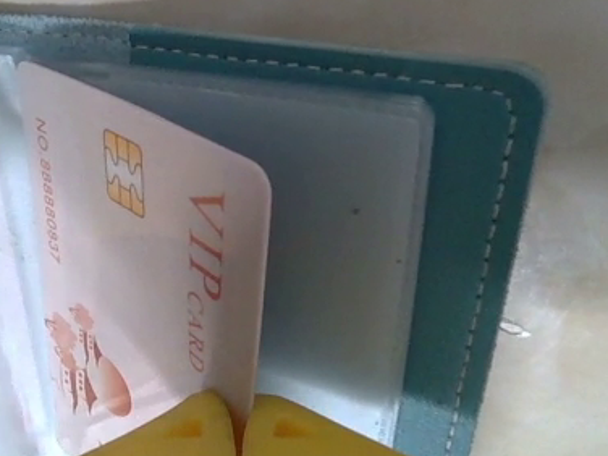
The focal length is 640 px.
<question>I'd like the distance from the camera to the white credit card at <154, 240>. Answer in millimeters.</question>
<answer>89 millimeters</answer>
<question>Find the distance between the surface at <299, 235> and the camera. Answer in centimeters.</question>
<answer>10.4 centimeters</answer>
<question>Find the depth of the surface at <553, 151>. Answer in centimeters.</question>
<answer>9.7 centimeters</answer>
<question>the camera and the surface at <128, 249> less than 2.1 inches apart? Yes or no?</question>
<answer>No</answer>
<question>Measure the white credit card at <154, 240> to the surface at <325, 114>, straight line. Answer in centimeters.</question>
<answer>3.1 centimeters</answer>
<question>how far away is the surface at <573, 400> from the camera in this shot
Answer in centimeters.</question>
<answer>11.8 centimeters</answer>
